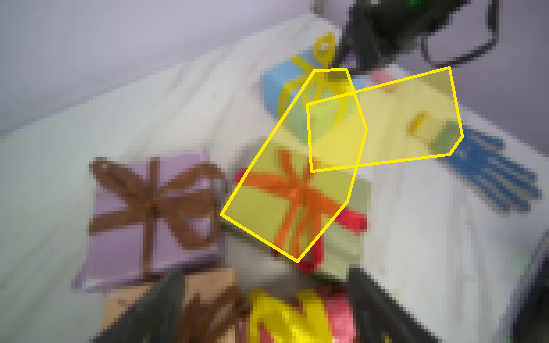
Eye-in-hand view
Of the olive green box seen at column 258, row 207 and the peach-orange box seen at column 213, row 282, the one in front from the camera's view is the peach-orange box.
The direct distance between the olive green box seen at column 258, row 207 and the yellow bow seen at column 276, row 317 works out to 0.11 m.
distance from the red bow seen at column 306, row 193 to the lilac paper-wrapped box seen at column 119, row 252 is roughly 0.22 m
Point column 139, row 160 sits 0.35 m from the camera.
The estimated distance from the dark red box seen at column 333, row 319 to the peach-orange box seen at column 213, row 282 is 0.12 m.
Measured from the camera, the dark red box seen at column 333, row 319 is 0.18 m away.
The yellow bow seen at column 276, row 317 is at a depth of 0.18 m.
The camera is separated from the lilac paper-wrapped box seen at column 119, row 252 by 0.20 m.
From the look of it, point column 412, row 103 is 0.44 m from the camera.
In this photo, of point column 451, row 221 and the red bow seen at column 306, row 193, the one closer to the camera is the red bow seen at column 306, row 193.
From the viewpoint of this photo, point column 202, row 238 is 0.20 m away.
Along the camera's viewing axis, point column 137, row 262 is 0.20 m out.
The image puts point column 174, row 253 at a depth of 0.20 m.
